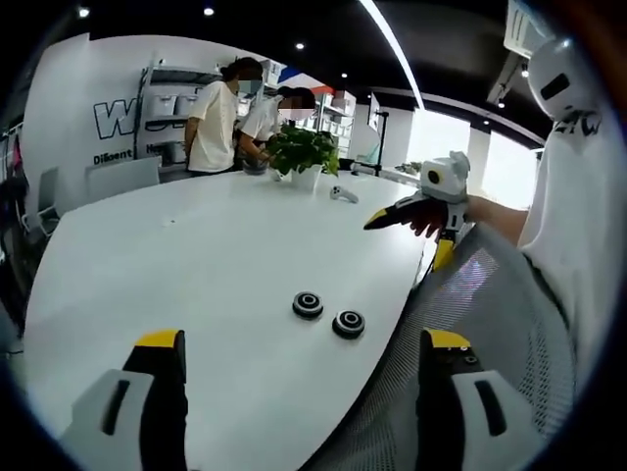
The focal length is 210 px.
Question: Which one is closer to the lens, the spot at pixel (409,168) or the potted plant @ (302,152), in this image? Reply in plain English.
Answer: Looks like the potted plant @ (302,152).

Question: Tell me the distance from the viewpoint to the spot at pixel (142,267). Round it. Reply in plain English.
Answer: Roughly 31 cm.

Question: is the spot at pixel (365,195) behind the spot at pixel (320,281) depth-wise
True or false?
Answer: True

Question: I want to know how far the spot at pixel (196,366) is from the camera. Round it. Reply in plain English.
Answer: The spot at pixel (196,366) sits about 18 cm away.

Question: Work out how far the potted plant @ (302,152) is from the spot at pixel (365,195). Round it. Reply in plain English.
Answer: Just about 41 cm.

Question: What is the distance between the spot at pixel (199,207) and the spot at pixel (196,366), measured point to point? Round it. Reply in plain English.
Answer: Around 56 cm, point to point.

